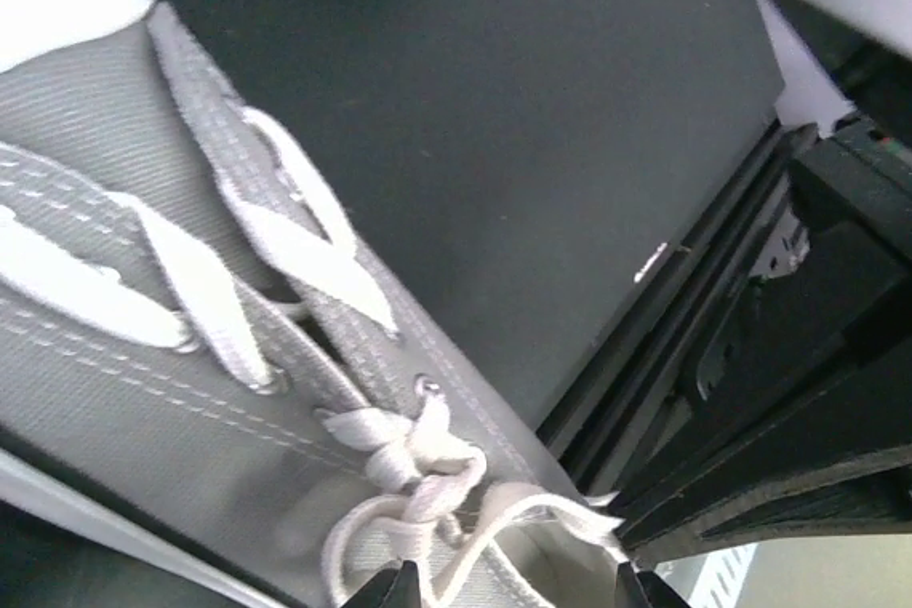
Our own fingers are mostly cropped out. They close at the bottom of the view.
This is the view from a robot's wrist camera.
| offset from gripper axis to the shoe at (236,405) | Left: 5.5 cm, up: 1.5 cm |
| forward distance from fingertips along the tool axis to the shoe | 3.5 cm |
